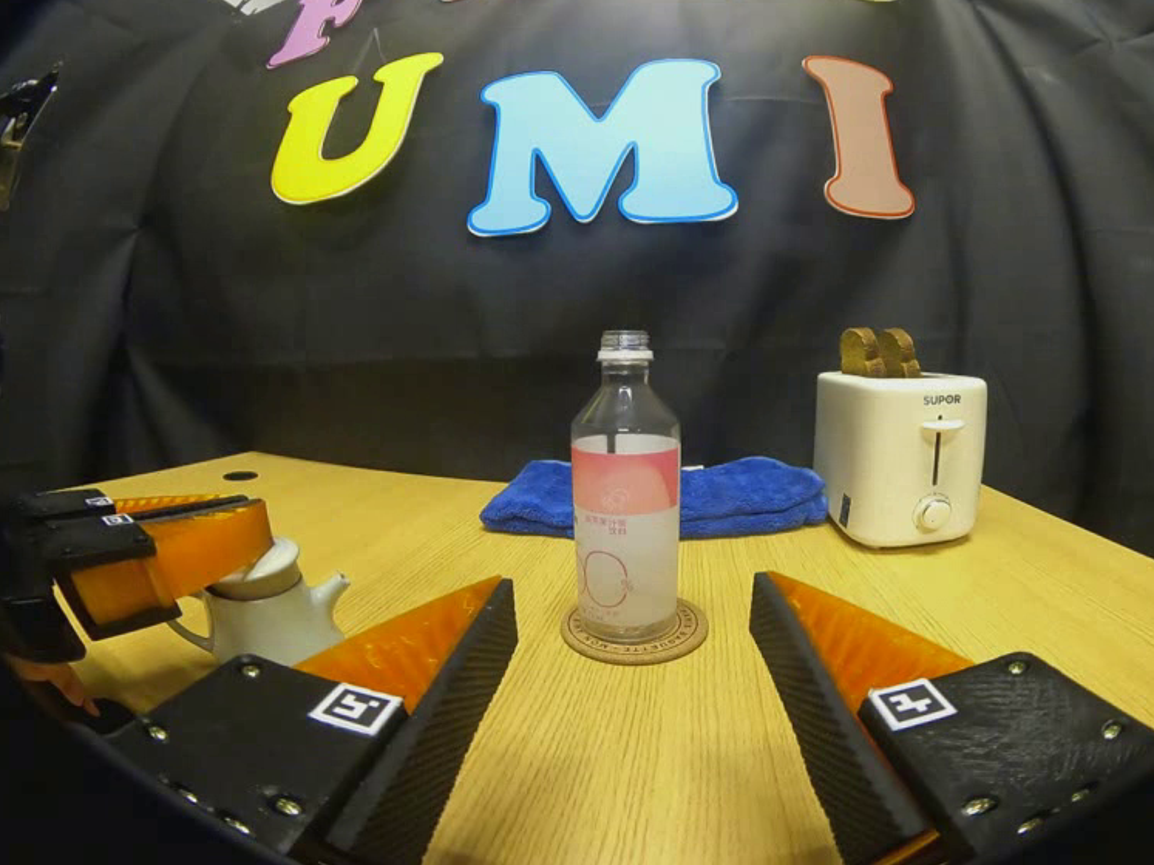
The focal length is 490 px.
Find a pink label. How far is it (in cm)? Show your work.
Pixel: (623, 482)
Edges: (574, 482), (679, 480)
Apparent span = √((679 − 574)² + (482 − 480)²) = 105 px
Real span ≈ 4.6 cm
Depth = focal length × real span ÷ apparent span = 490 × 4.6 ÷ 105 = 21.5 cm
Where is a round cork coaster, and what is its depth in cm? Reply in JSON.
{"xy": [678, 641], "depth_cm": 21.6}
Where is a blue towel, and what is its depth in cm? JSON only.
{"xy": [754, 495], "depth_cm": 39.3}
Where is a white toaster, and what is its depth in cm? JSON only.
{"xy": [898, 425], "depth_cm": 30.1}
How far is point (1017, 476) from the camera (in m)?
0.484
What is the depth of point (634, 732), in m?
0.147
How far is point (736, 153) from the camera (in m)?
0.514
